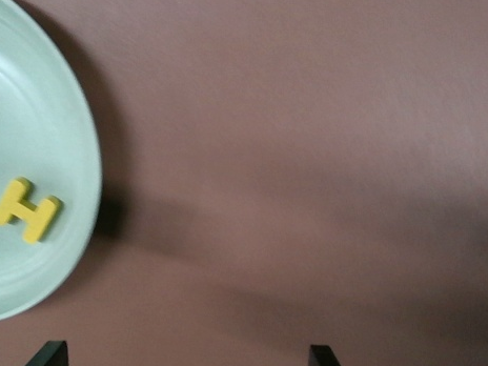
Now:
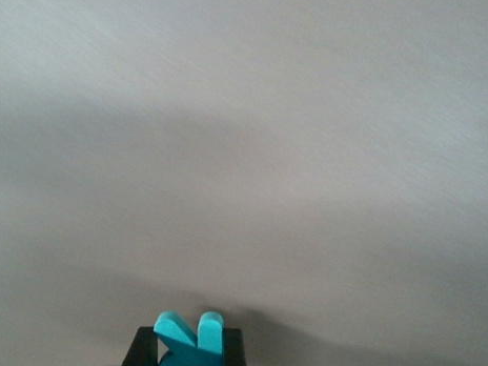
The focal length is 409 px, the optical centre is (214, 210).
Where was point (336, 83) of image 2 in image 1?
out of view
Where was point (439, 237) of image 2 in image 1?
out of view
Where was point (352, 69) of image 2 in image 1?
out of view
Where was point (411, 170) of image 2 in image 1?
out of view
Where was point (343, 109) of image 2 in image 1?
out of view
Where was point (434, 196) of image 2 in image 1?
out of view
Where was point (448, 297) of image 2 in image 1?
out of view
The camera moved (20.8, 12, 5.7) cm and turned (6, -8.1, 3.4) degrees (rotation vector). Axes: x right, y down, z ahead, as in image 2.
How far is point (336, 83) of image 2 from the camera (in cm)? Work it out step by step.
In image 1: out of view, so can't triangulate
Depth by eye ≈ 15.6 cm
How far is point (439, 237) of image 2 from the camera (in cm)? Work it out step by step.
In image 1: out of view, so can't triangulate
Depth by eye ≈ 15.9 cm
